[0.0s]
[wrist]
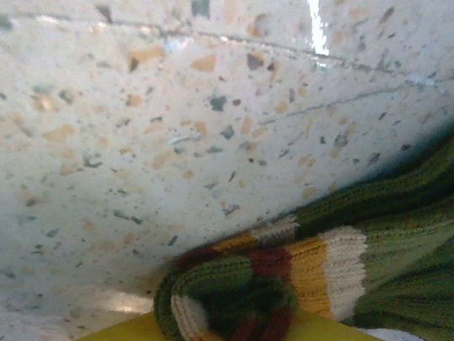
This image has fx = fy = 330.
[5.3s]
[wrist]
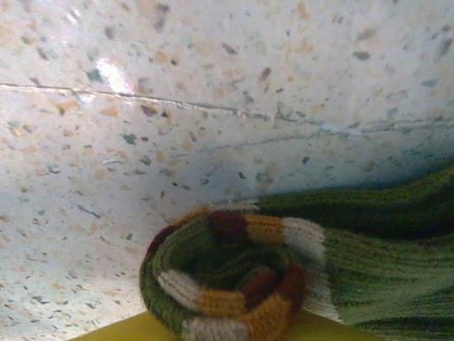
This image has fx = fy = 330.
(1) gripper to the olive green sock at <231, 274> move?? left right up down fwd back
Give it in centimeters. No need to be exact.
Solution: Right 0cm, up 2cm, back 0cm
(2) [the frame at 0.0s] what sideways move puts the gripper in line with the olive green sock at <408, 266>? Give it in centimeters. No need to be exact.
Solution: Right 5cm
